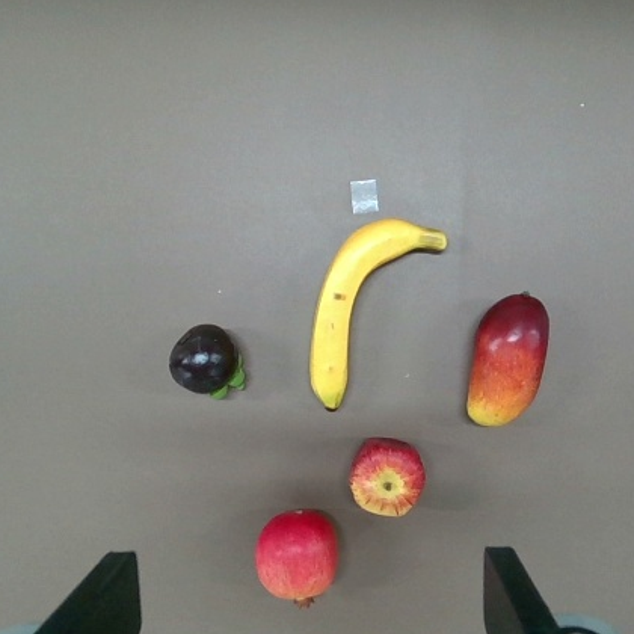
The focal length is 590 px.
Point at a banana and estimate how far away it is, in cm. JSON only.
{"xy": [379, 243], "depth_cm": 51.7}
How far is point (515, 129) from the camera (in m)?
0.536
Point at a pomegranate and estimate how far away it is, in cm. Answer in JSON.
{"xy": [298, 539], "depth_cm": 51.2}
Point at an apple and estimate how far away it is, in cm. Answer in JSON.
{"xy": [385, 470], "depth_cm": 50.5}
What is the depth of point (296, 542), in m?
0.512
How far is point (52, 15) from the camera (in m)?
0.542
